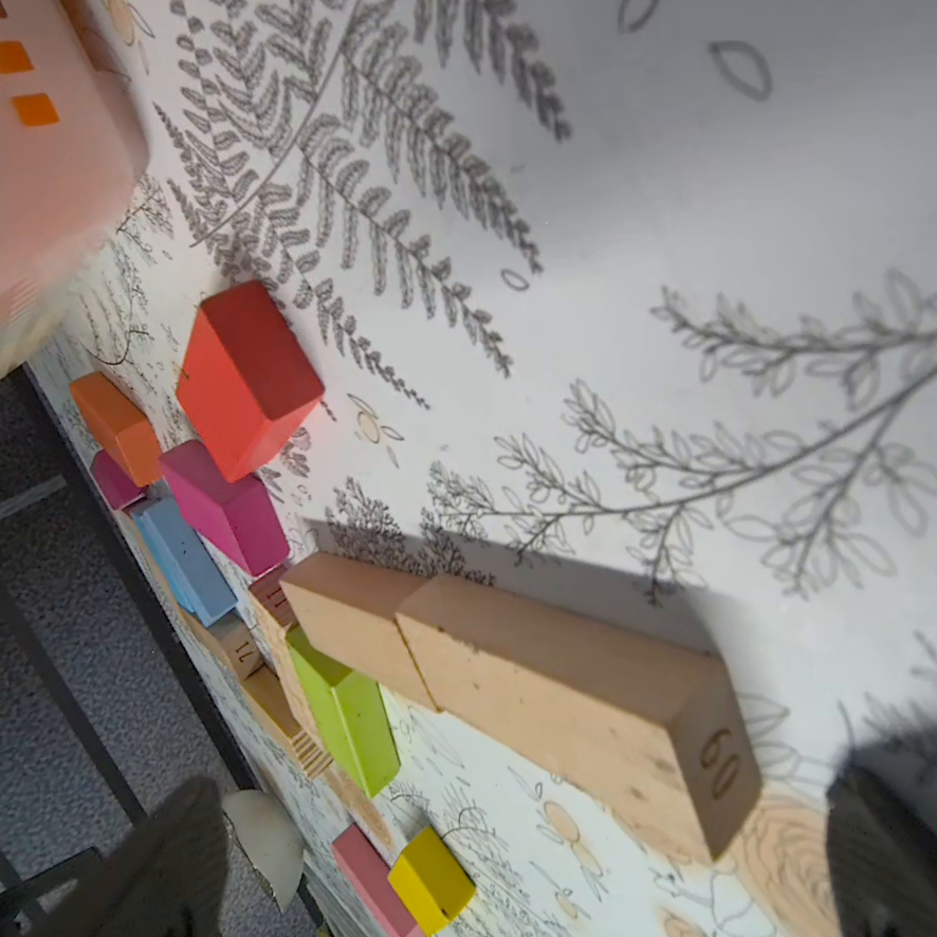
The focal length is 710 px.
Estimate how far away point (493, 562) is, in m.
0.144
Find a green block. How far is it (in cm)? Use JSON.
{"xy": [344, 697], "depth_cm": 23.1}
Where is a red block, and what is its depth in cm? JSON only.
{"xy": [252, 388], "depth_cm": 15.8}
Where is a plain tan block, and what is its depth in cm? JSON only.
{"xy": [605, 701], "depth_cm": 10.8}
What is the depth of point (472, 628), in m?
0.137
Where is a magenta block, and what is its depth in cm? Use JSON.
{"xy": [365, 868], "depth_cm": 37.3}
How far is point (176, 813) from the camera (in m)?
0.085
